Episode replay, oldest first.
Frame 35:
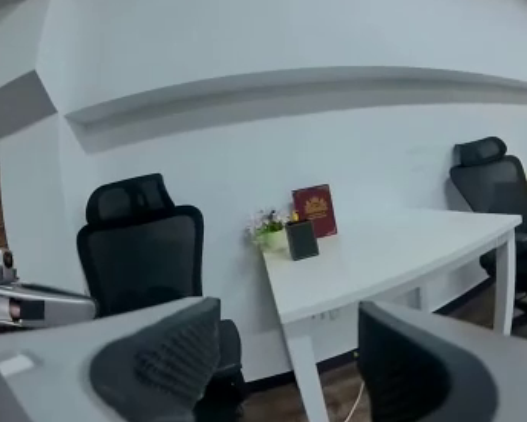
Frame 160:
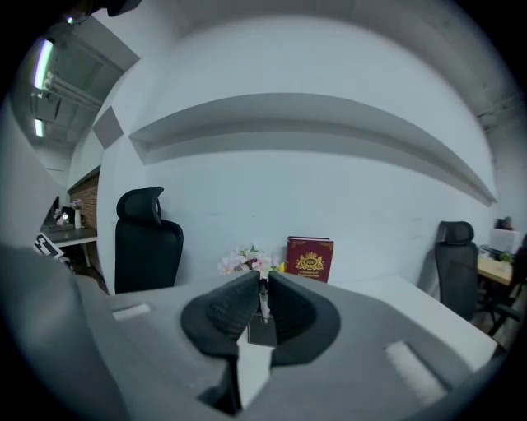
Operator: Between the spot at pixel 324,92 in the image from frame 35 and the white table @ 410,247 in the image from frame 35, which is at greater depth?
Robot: The spot at pixel 324,92 in the image from frame 35
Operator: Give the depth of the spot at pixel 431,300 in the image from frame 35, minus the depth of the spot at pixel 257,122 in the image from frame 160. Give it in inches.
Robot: 25.8 inches
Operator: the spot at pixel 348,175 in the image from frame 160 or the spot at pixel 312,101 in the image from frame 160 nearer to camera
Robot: The spot at pixel 312,101 in the image from frame 160
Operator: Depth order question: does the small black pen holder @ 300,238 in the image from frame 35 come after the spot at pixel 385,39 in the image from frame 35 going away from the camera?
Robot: No
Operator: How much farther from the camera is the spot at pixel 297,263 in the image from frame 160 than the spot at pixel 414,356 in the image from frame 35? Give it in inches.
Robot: 13.6 inches
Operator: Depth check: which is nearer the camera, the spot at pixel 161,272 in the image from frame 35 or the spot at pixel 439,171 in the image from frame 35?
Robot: The spot at pixel 161,272 in the image from frame 35
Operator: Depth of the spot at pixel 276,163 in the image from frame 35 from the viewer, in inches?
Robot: About 40.2 inches
